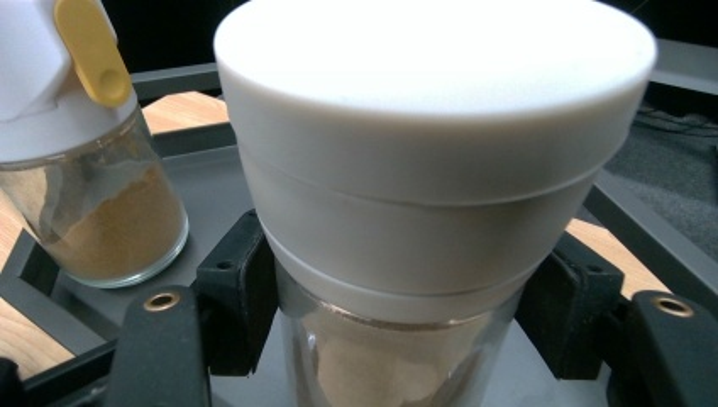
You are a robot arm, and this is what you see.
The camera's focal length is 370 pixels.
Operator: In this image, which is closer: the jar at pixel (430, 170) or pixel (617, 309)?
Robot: the jar at pixel (430, 170)
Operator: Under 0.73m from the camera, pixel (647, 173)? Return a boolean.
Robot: false
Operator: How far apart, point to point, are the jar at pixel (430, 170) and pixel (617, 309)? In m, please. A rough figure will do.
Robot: 0.05m
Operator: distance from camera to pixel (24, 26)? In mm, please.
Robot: 92mm
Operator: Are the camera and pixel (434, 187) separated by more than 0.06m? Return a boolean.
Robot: false
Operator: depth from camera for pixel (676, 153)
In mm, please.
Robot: 1503mm
